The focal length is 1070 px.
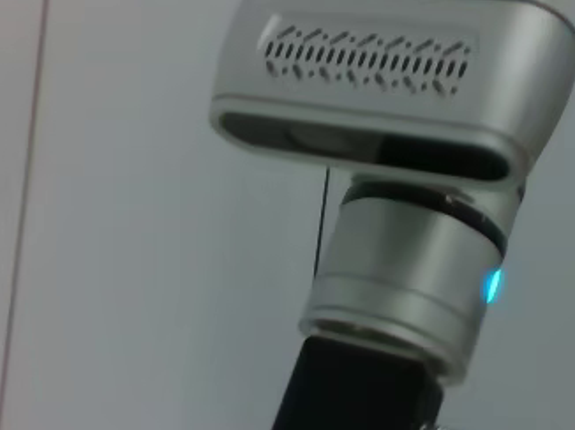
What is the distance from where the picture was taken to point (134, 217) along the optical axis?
0.751 meters

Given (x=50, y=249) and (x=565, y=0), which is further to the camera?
(x=565, y=0)

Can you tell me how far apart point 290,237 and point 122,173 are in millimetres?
232

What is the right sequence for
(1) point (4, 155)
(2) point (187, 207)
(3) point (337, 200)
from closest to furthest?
(1) point (4, 155), (2) point (187, 207), (3) point (337, 200)

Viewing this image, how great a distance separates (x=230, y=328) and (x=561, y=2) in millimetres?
389

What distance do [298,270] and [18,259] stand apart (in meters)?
0.340

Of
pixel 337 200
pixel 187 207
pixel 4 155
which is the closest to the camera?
pixel 4 155

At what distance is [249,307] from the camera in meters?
0.890

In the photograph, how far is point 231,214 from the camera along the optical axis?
2.800 ft

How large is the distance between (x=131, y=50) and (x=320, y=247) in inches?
12.42

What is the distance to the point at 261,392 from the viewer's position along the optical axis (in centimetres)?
92.6

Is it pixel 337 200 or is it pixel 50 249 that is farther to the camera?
pixel 337 200

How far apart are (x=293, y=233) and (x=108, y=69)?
0.278 meters

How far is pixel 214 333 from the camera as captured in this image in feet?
2.795

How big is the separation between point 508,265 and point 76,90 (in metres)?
0.409

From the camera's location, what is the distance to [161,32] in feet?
2.470

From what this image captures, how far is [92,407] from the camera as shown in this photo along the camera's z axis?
29.00 inches

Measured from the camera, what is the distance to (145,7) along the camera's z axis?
2.418ft

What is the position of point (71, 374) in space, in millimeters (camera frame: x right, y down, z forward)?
(-141, 105, 713)

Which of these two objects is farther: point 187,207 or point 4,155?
point 187,207

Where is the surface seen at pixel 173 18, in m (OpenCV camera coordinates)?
(-0.079, -0.137, 0.765)

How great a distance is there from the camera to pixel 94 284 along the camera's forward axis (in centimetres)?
72.2

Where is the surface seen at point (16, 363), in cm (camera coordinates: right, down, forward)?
(-16.5, 9.2, 66.9)
